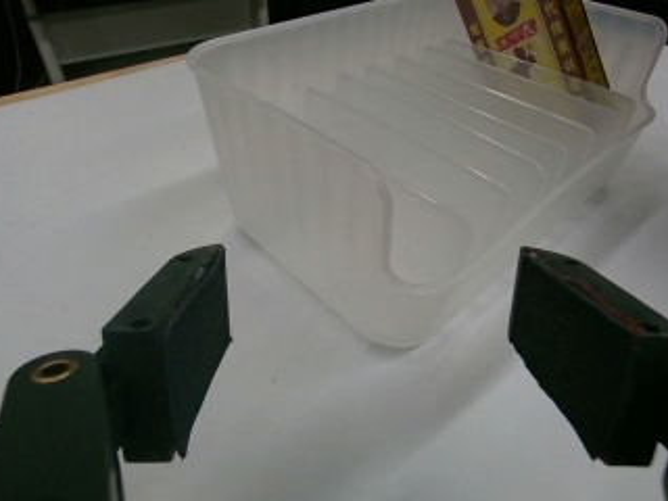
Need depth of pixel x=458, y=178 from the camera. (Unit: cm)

19.5

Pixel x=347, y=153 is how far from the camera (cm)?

14.1

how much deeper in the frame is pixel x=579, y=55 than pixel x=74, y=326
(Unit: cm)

5.5

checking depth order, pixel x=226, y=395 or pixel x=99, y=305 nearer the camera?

pixel x=226, y=395

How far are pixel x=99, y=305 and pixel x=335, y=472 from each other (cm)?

13.3

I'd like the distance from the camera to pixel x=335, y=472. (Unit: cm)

16.0

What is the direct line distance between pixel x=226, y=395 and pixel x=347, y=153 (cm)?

10.7

